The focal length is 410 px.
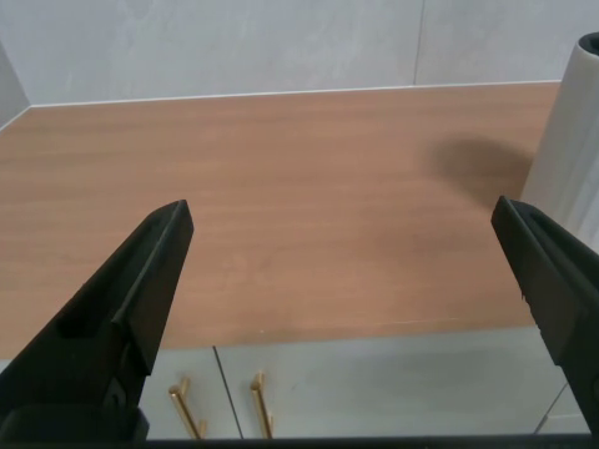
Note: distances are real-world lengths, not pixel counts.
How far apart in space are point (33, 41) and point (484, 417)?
955 mm

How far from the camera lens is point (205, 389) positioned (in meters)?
0.41

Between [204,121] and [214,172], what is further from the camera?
[204,121]

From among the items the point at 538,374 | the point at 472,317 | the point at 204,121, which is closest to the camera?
the point at 472,317

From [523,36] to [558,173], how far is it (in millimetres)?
547

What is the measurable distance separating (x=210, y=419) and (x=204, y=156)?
0.37 m

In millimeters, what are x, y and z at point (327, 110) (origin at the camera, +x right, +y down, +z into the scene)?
(53, -212, 760)

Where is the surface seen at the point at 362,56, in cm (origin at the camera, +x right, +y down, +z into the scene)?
(12.4, -32.9, 79.9)

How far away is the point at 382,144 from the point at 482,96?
308 millimetres

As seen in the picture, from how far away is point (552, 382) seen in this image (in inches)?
18.27

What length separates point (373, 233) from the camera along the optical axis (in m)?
0.46

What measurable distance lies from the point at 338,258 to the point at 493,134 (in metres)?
0.40

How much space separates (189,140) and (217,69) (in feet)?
0.67

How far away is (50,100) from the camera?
0.82m

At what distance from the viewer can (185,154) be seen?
2.086 feet

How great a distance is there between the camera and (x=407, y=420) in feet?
1.65

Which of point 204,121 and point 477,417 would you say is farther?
point 204,121

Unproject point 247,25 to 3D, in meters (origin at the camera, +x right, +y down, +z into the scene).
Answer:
(-0.094, -0.364, 0.753)

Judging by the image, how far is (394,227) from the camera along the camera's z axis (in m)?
0.47

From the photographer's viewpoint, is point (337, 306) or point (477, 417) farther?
point (477, 417)

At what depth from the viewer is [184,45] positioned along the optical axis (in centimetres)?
76.9

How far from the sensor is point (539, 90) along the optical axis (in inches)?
32.13

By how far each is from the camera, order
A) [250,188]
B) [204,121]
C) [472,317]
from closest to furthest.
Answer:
[472,317], [250,188], [204,121]
